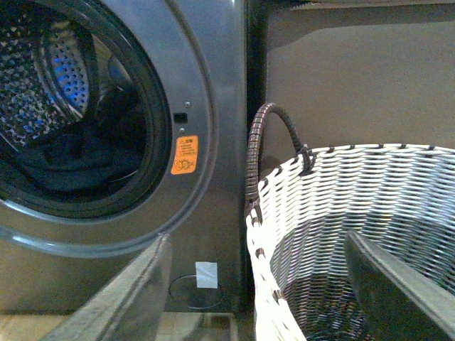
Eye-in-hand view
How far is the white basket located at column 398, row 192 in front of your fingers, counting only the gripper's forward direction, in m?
0.295
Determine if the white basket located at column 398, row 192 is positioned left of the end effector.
No.
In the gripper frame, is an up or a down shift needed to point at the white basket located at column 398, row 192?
down
